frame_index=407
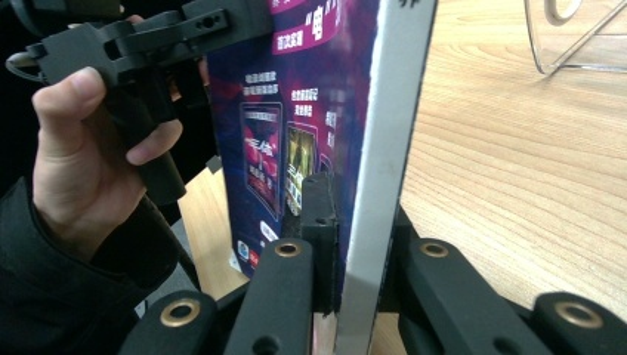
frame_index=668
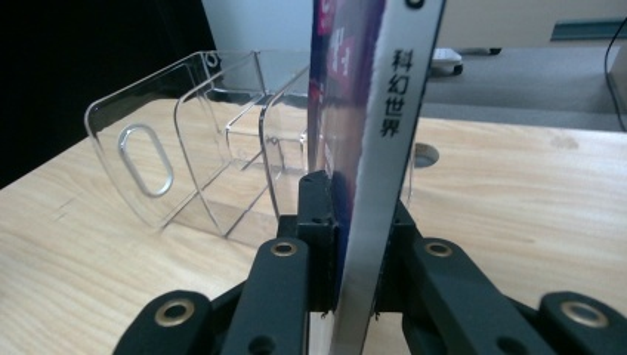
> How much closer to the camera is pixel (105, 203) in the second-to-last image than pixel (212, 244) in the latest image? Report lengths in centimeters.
9.4
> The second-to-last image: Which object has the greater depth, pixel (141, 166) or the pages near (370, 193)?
pixel (141, 166)
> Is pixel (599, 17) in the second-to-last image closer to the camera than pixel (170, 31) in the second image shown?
Yes.
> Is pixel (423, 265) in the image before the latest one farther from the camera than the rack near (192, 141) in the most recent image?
No.
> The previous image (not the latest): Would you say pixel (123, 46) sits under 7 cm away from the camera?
No.
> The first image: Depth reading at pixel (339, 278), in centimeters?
7.3
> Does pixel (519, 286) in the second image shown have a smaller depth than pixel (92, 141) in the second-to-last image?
No.
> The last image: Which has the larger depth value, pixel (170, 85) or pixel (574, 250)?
pixel (170, 85)
